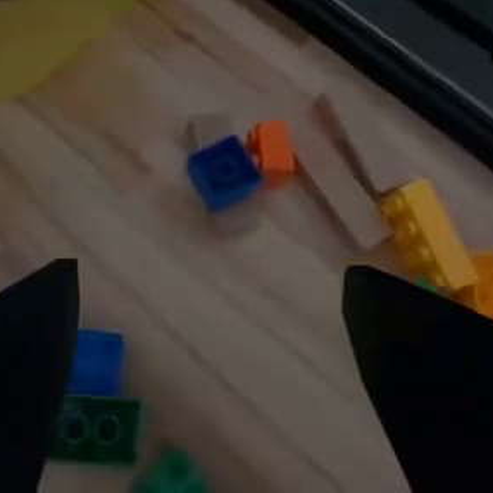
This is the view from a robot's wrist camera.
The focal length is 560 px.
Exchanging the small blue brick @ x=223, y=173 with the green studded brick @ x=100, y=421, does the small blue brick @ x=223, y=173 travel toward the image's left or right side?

Left.

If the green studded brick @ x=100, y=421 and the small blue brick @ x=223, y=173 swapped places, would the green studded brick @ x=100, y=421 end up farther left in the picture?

No.

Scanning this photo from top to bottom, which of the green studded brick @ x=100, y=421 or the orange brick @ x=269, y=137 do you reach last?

The green studded brick.

